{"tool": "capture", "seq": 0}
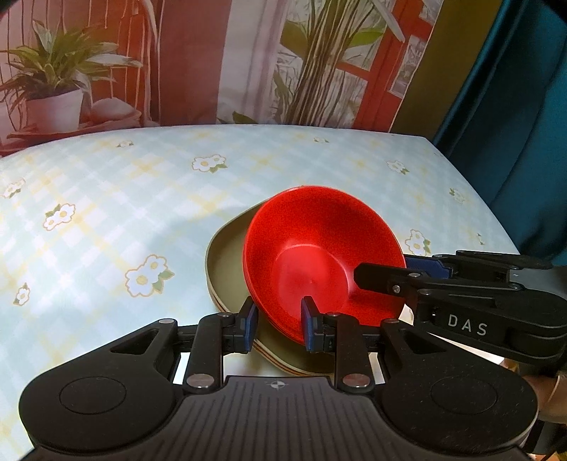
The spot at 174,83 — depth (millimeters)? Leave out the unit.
390
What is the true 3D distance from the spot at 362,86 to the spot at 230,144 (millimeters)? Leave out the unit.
309
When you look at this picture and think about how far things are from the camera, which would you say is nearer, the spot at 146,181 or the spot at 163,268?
spot at 163,268
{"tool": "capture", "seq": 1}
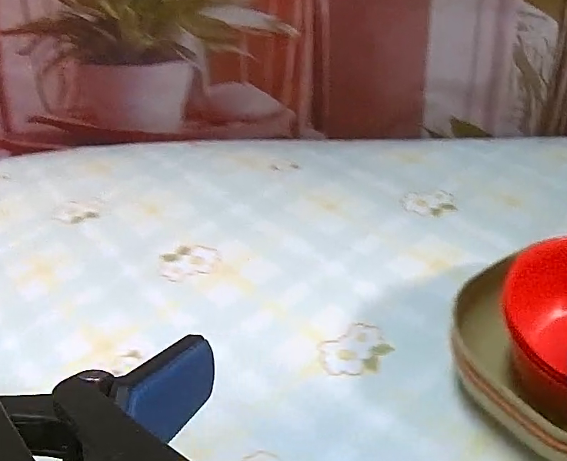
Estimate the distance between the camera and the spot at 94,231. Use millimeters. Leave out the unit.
489
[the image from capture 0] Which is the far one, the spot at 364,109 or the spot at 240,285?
spot at 364,109
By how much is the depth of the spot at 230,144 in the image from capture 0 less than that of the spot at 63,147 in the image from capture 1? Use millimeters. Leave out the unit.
345
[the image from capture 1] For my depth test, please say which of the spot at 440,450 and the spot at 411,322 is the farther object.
spot at 411,322
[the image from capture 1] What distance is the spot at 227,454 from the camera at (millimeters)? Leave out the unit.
317
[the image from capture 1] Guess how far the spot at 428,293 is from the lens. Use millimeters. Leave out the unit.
405
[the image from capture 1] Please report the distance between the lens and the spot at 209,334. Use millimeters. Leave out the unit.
391
